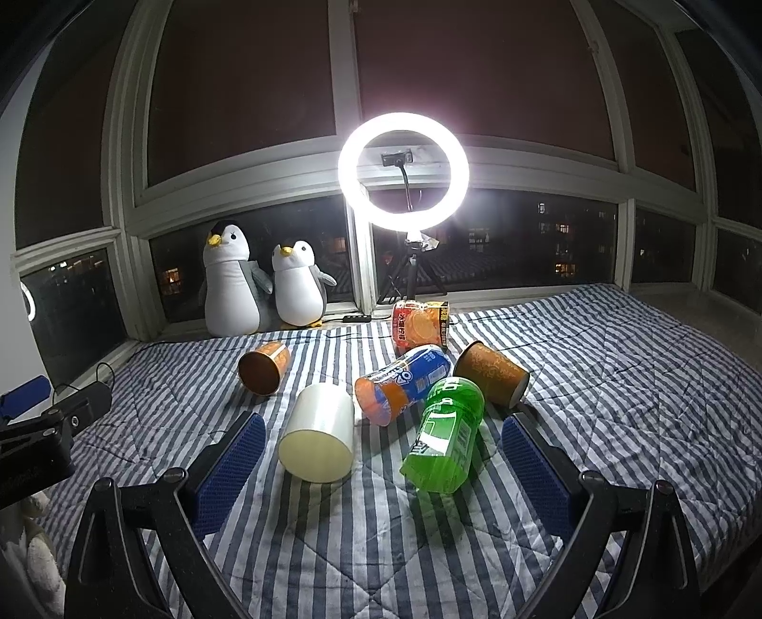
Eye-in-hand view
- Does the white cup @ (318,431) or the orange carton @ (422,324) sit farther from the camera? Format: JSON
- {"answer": "orange carton"}
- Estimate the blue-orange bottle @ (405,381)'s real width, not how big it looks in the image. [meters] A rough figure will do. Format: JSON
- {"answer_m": 0.06}
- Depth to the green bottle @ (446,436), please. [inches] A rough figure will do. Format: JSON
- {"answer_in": 10}
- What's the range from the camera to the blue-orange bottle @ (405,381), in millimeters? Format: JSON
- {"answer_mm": 353}
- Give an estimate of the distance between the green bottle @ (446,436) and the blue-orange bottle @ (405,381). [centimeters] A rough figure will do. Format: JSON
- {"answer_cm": 11}
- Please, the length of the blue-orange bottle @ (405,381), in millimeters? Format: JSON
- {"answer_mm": 138}
